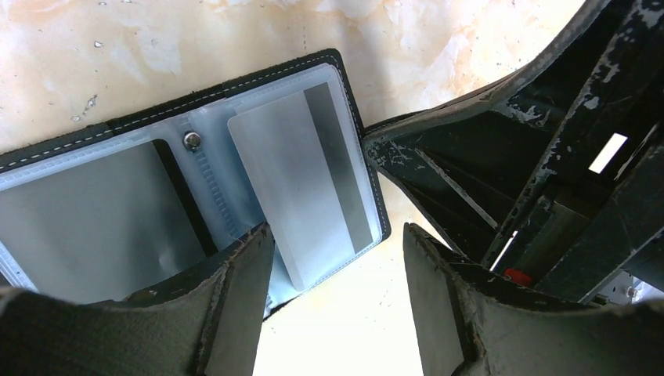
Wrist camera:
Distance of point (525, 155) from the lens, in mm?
It's roughly 108 millimetres from the lens.
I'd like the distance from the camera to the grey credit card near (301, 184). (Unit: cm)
Somewhere near 15.1 centimetres.
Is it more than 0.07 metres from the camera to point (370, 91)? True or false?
true
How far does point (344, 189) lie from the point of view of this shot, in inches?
Close to 6.4 inches.
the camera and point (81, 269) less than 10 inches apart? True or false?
true
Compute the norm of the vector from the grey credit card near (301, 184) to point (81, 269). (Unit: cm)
approx 8.5 centimetres
